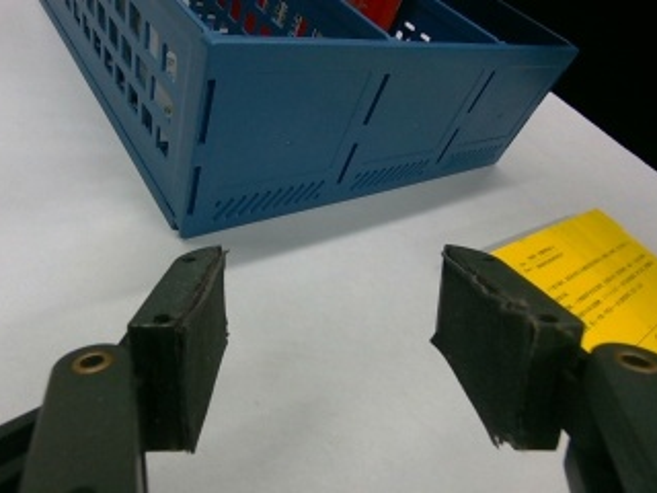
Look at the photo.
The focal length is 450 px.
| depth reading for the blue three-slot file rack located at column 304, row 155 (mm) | 200 |
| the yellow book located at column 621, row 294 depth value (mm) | 243 |
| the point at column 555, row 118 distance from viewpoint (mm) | 457 |
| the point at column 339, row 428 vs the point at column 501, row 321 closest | point at column 501, row 321 |
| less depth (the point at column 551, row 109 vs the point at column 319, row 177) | point at column 319, row 177 |
